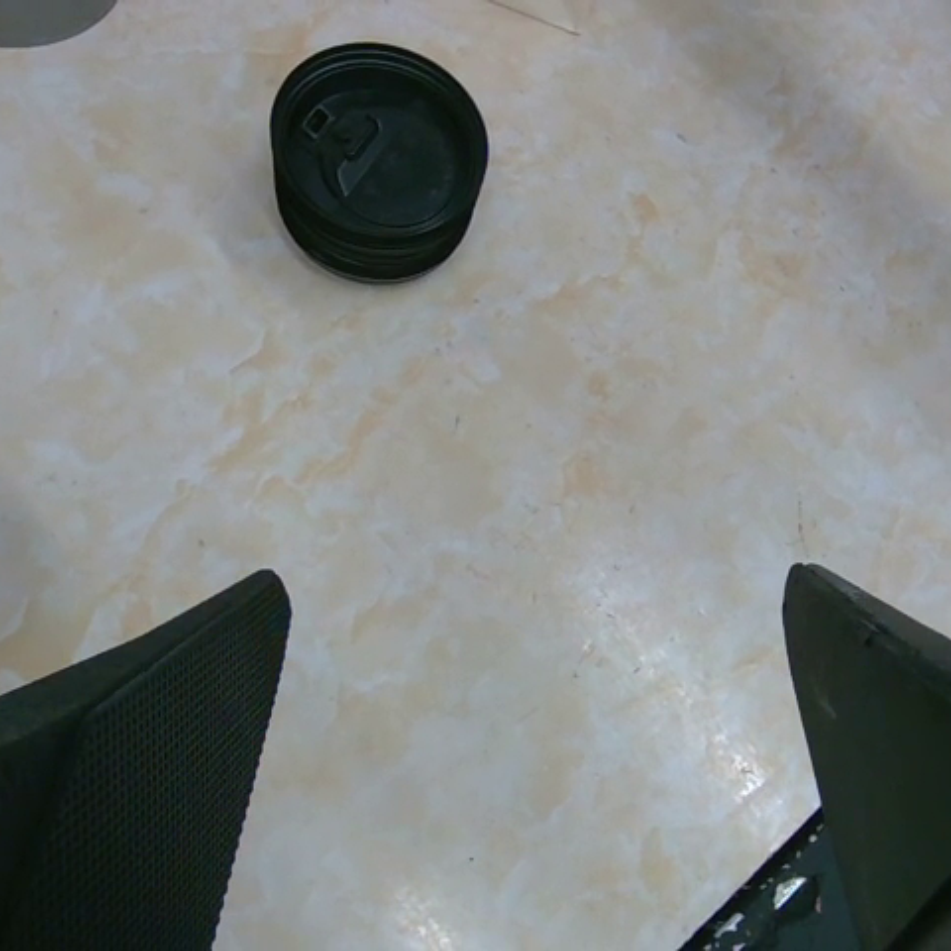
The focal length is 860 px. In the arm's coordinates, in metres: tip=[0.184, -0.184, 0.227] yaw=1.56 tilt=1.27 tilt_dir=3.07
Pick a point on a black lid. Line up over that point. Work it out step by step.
Black lid: pixel (377, 129)
Going straight down, the gripper lands at: (432, 725)
Gap right in the image: about -0.041 m
Gap up in the image: about 0.247 m
Image right, in the arm's axes = (cos(yaw), sin(yaw)) = (cos(1.56), sin(1.56)) = (0.011, 1.000)
Image up, in the arm's axes = (-sin(yaw), cos(yaw)) = (-1.000, 0.011)
Move = gap right * image right + gap up * image up = -0.041 * (0.011, 1.000) + 0.247 * (-1.000, 0.011) = (-0.247, -0.038) m
Target = tip + move = (0.184, -0.184) + (-0.247, -0.038) = (-0.063, -0.222) m
Length of the move = sqrt((-0.247)^2 + (-0.038)^2) = 0.250 m
Lined up to begin with (within 0.02 m)? 0.250 >= 0.02, so no
